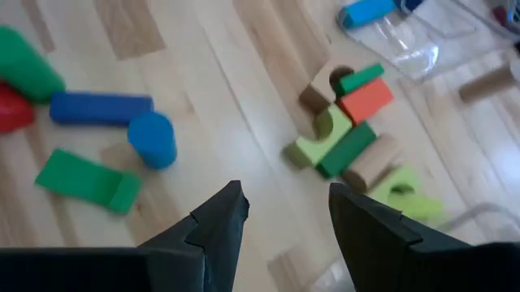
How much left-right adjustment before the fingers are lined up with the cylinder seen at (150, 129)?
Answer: left 88 mm
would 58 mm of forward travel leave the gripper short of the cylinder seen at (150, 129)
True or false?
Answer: true
